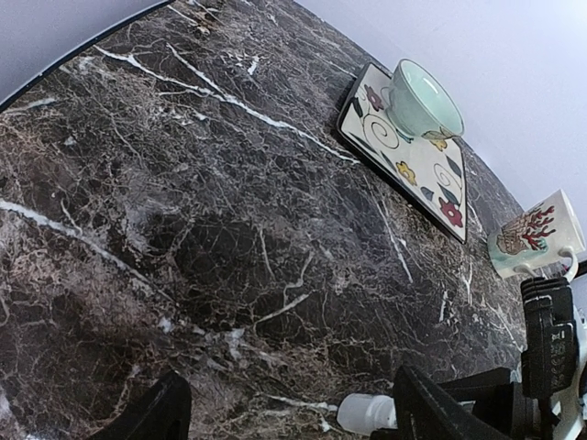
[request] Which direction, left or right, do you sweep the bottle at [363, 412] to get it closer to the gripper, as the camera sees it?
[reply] left
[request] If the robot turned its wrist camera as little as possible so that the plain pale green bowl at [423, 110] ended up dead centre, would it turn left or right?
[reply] right
